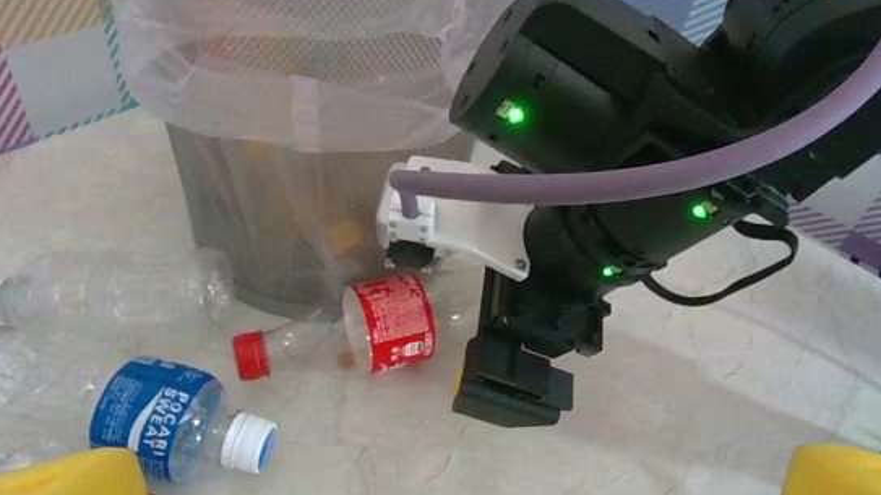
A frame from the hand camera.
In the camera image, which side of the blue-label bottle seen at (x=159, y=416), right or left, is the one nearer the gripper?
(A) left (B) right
B
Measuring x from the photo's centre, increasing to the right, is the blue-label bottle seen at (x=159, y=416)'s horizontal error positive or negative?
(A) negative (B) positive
A
